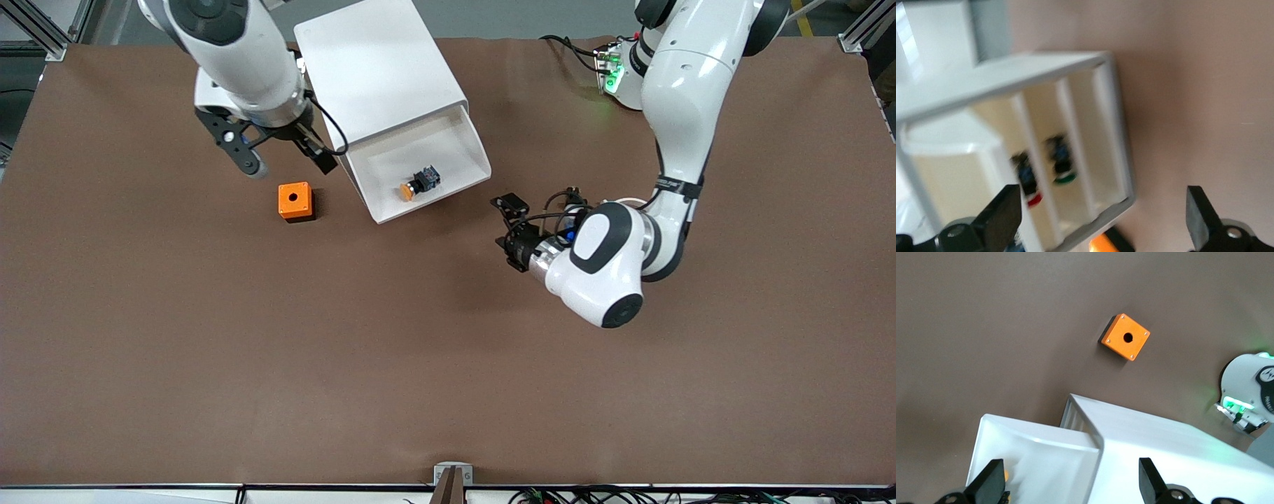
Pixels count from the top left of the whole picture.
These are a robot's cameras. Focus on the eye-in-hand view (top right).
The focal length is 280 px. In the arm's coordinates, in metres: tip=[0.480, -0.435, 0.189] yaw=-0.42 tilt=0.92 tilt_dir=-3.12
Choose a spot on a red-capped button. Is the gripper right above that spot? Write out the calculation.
Red-capped button: at (1029, 187)
Where the gripper would land: (1261, 102)
Offset right in the image ≈ -0.229 m
Offset up in the image ≈ -0.170 m
Image right, in the arm's axes = (cos(yaw), sin(yaw)) = (cos(-0.42), sin(-0.42)) = (0.913, -0.408)
Image up, in the arm's axes = (-sin(yaw), cos(yaw)) = (0.408, 0.913)
Move = offset right · image right + offset up · image up = -0.229 · (0.913, -0.408) + (-0.170) · (0.408, 0.913) = (-0.278, -0.062) m
New position = tip + move = (0.480, -0.435) + (-0.278, -0.062) = (0.202, -0.497) m
Length of the move = √((-0.278)² + (-0.062)²) = 0.285 m
Lined up (within 0.02 m)? 0.285 ≥ 0.02, so no
